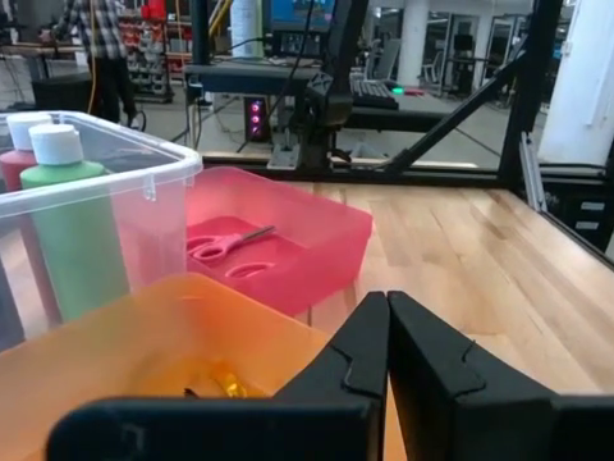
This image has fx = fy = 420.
point [182, 389] distance from lens: 30.2 centimetres.
est. distance point [44, 424] to point [467, 181]: 69.1 centimetres.
sensor-to-point [44, 424] distance: 25.8 centimetres.
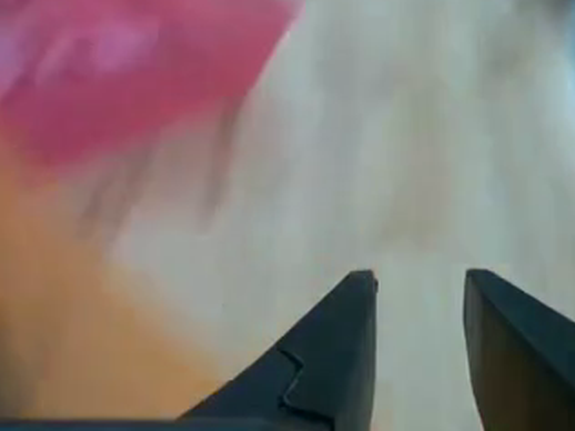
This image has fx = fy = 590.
point [423, 239] distance from lens: 32.7 centimetres.
est. distance point [199, 137] to point [130, 166]: 4.1 centimetres.
sensor-to-point [397, 215] distance: 33.2 centimetres.
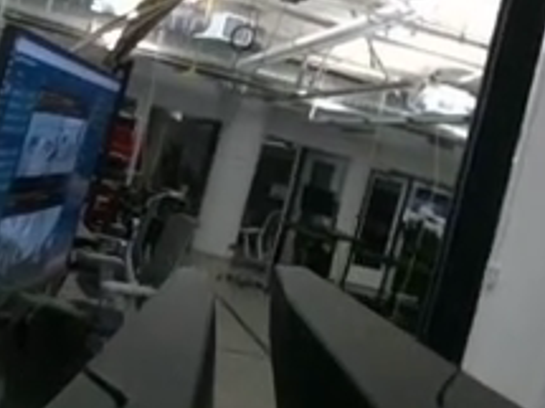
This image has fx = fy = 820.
point [449, 57] distance from lens: 553.0 centimetres.
est. distance point [351, 125] to point [449, 57]: 77.7 centimetres.
sensor-to-point [351, 125] distance: 560.1 centimetres.
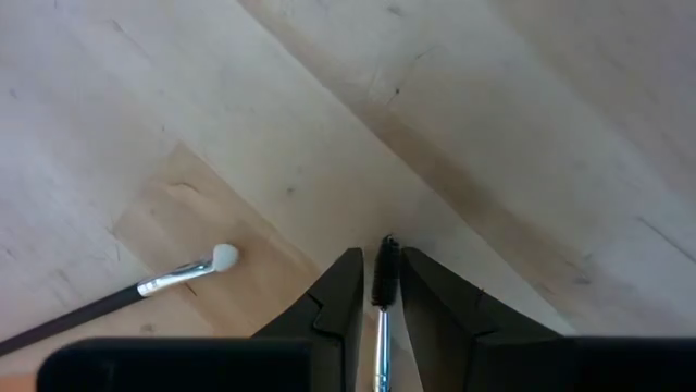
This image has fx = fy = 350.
point [493, 284] distance from lens: 11.2 centimetres.
est. distance point [659, 257] to point [493, 284]: 4.9 centimetres.
sensor-to-point [299, 278] distance: 11.8 centimetres.
